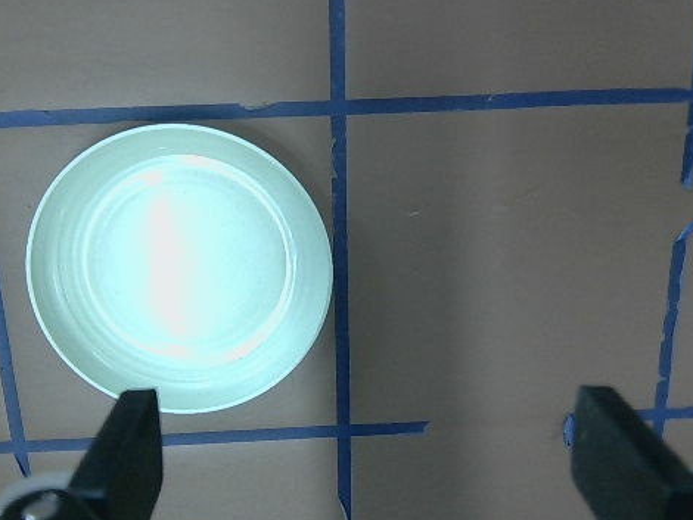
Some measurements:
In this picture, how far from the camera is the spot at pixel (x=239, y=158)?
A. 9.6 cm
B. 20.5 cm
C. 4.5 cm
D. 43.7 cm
D
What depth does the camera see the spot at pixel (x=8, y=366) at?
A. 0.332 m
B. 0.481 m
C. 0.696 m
B
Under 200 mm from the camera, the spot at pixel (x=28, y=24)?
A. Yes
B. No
B
